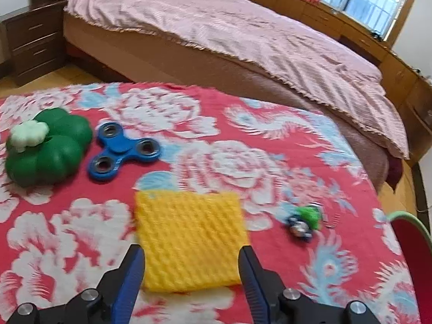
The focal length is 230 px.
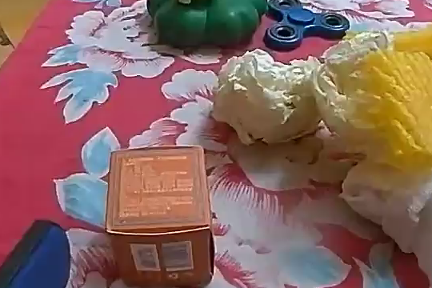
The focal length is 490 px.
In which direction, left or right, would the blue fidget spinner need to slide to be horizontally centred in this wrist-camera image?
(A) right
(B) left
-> B
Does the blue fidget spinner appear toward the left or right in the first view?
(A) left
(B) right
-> A
